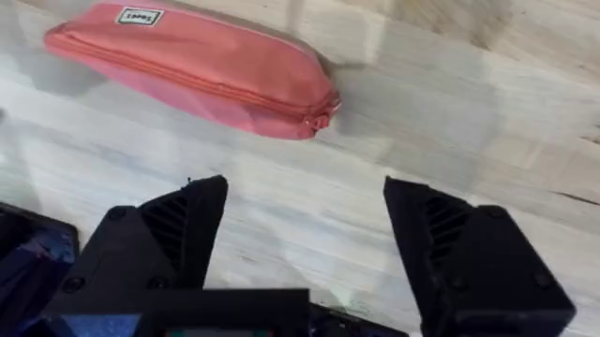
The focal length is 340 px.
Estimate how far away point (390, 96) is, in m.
0.329
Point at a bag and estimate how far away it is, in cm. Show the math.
Pixel: (187, 69)
Edge pixels: (70, 19), (339, 105)
Size in pixels = sqrt((339 - 70)^2 + (105 - 19)^2) = 282 px
True size ≈ 23.9 cm
Distance from the camera = focal length * true size / size in pixels = 340 * 23.9 / 282 = 28.8 cm
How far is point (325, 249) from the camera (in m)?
0.436
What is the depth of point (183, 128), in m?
0.381
